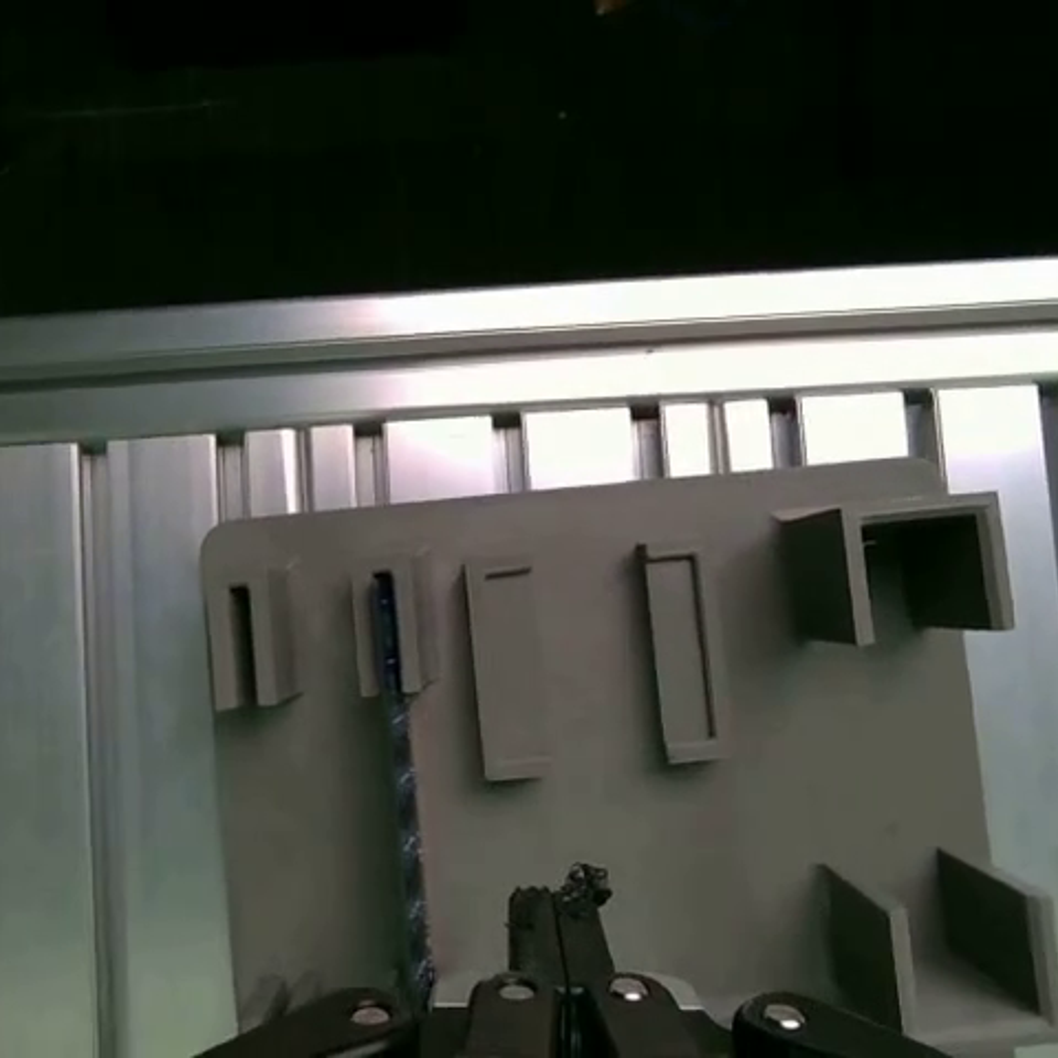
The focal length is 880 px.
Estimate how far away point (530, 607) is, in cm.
23.0
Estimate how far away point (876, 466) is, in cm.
24.3
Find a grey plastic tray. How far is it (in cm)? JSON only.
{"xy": [633, 706], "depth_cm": 23.7}
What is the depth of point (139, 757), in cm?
24.2
